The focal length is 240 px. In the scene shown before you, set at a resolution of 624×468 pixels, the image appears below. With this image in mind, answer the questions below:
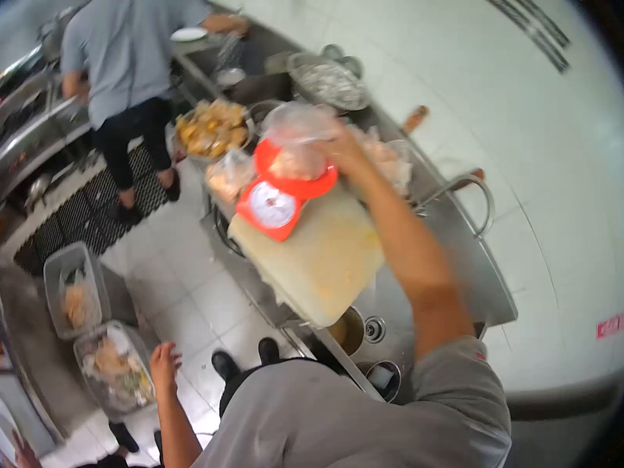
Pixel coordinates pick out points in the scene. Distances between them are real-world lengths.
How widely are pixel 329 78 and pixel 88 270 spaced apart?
1.17 metres

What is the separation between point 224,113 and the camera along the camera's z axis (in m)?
0.55

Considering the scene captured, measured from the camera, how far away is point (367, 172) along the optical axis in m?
0.36

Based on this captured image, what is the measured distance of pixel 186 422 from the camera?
0.32 metres

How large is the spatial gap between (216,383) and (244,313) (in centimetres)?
44.0

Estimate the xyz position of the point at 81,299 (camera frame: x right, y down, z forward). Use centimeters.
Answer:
(-93.9, 27.5, 61.4)

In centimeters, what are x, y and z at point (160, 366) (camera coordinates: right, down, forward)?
(-30.7, 27.8, 36.8)

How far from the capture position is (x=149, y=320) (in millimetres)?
1037

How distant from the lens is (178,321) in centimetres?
109.8

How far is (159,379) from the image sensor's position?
0.34m

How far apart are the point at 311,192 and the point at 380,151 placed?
298mm

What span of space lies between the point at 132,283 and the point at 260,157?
1.17 meters

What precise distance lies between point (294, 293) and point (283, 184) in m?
0.25

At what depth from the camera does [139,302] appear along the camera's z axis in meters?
1.04

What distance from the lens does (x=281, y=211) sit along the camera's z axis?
0.53m

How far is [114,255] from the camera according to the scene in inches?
42.11

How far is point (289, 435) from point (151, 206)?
1.50 meters

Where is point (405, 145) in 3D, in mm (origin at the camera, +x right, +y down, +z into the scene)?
(299, -277, 680)
